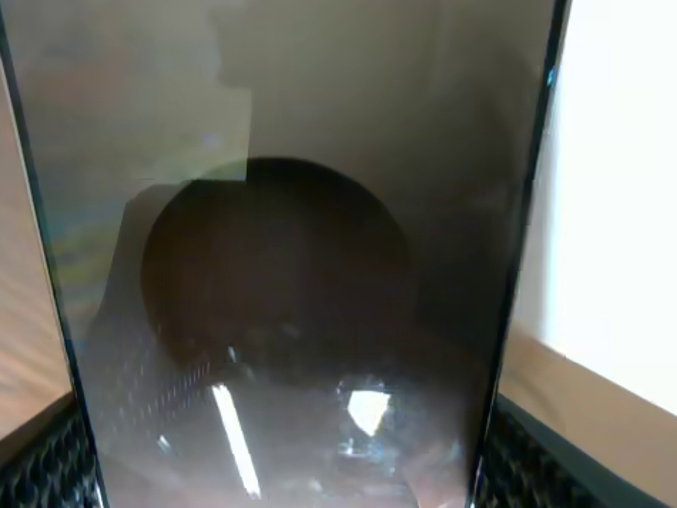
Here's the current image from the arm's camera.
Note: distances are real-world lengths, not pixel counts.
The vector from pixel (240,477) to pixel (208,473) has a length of 0.007m.
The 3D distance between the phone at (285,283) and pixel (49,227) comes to 0.041m.
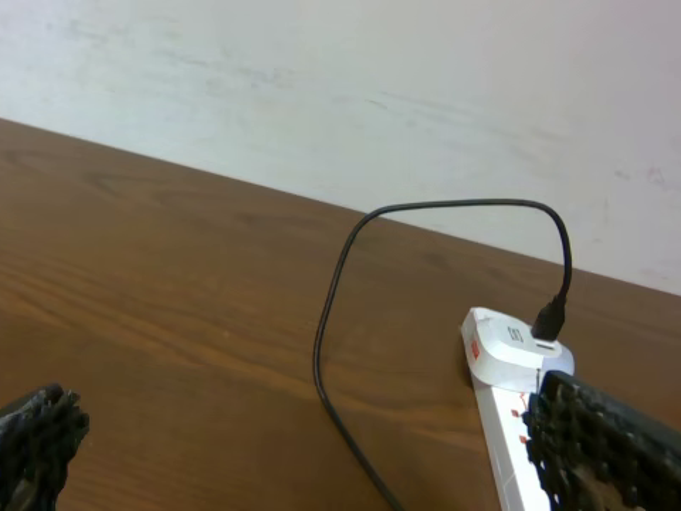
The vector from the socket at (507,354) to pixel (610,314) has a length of 0.251m.
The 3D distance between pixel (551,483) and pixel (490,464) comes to 0.257m.
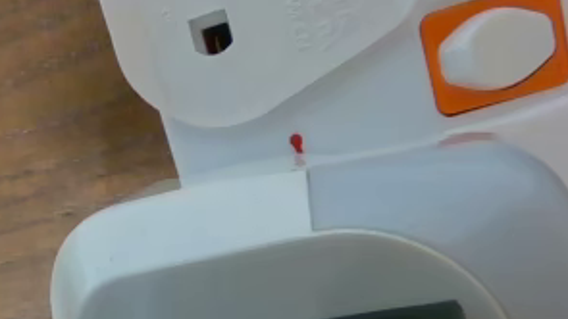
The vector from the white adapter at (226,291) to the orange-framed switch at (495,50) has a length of 0.055m.
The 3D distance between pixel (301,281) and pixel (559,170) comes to 0.052m.
